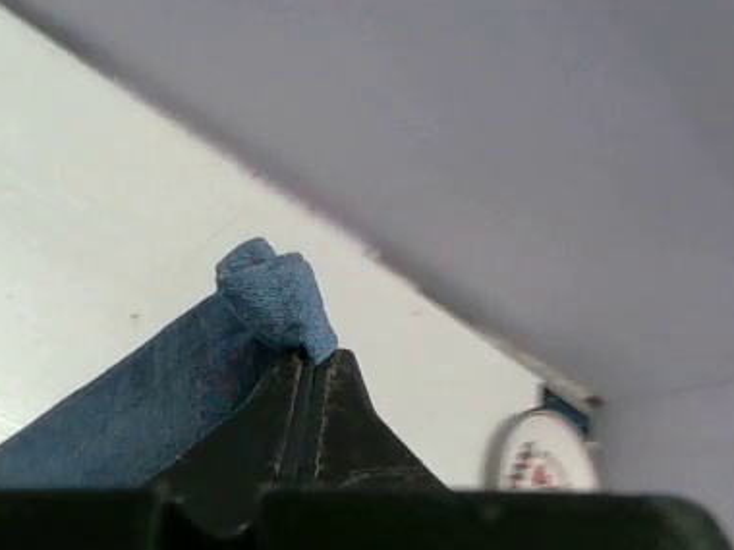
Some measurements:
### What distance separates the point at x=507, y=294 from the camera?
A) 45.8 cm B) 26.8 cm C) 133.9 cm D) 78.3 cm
D

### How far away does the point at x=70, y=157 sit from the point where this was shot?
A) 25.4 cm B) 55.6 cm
B

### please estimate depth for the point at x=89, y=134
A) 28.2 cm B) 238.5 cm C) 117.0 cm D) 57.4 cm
D

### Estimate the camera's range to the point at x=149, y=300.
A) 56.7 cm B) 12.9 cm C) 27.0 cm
A

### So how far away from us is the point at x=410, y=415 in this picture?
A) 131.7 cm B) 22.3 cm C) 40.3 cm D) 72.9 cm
D

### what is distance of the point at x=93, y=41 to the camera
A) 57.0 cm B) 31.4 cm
A

